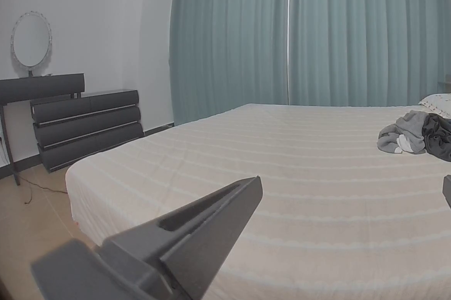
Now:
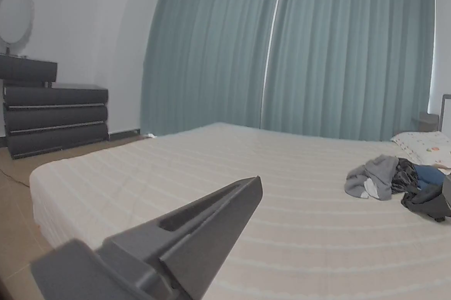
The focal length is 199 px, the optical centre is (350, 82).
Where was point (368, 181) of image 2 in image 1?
[400, 138]
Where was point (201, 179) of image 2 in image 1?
[236, 150]
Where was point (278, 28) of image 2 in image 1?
[295, 5]
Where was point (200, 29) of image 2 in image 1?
[218, 18]
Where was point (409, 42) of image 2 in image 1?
[427, 4]
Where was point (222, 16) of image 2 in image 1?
[238, 3]
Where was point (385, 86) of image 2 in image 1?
[408, 50]
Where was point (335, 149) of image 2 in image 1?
[364, 114]
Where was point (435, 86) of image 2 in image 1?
out of view
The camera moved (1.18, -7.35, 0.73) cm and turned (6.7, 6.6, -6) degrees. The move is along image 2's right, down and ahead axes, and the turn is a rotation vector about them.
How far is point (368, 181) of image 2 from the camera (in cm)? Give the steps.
Same point in image 1: (400, 138)
Lens distortion: too large to triangulate
Depth ~ 73.8 cm
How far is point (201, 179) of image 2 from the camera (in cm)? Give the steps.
Same point in image 1: (236, 150)
Lens distortion: too large to triangulate
Depth ~ 58.6 cm
